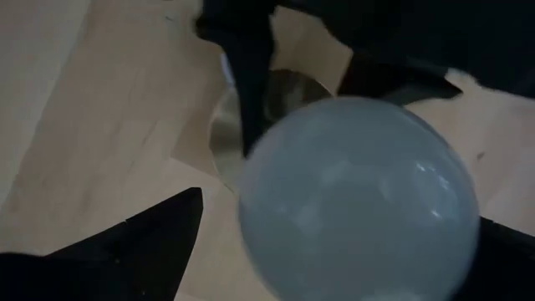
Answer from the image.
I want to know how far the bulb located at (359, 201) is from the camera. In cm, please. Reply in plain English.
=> It's roughly 6.0cm from the lens.
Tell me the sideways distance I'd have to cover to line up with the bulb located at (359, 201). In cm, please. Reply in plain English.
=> About 1.0cm to the right.
